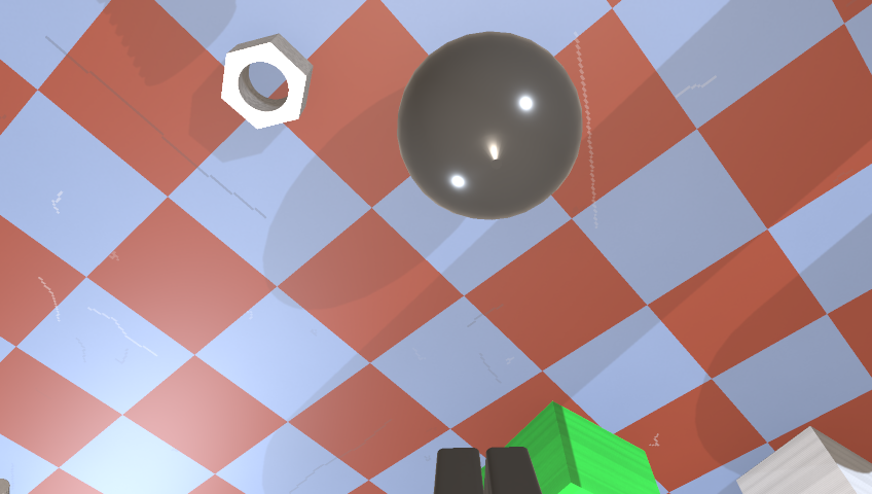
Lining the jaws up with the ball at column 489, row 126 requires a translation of 0.2 inches right and 1.9 inches up.
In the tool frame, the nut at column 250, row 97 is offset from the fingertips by 2.1 inches left, 1.8 inches up and 3.3 inches forward.
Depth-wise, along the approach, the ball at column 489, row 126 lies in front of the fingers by 1.8 inches.
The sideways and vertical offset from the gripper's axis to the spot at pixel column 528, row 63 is 0.5 inches right and 2.3 inches up.
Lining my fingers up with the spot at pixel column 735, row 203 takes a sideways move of 3.2 inches right.
